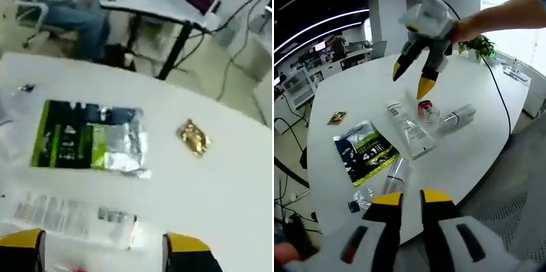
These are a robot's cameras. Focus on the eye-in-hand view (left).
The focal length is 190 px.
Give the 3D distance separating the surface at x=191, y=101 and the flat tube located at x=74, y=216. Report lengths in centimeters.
32.9 centimeters
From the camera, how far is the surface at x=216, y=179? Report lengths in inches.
11.8 inches
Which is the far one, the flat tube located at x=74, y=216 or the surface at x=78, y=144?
the surface at x=78, y=144
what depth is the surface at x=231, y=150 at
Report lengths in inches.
14.2 inches
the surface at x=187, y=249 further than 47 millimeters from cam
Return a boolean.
true
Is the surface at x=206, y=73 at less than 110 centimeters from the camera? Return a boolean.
false
